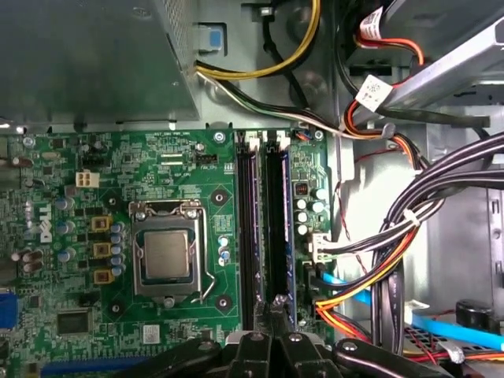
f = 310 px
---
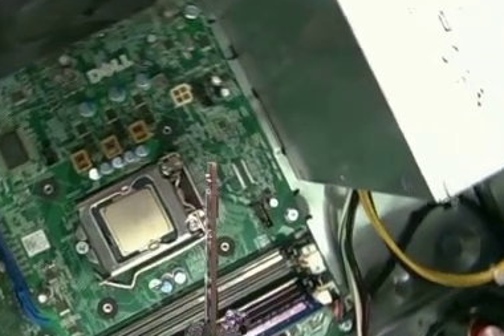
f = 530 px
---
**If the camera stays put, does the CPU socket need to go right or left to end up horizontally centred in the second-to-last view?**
right

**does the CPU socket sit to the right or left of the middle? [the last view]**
left

